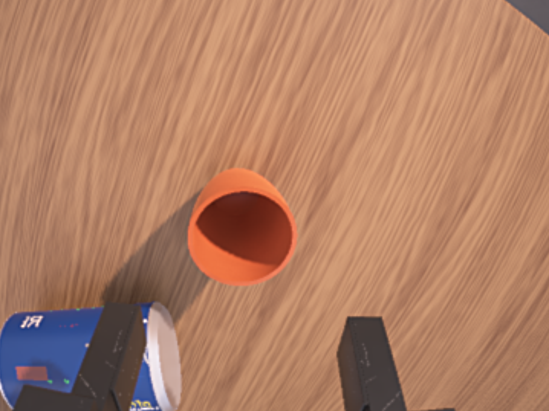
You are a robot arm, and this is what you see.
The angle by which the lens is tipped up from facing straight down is 22 degrees.
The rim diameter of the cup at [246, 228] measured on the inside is 0.05 m.
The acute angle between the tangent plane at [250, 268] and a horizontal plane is 87 degrees.
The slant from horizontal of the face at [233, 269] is 87 degrees.
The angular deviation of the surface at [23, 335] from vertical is 19 degrees.
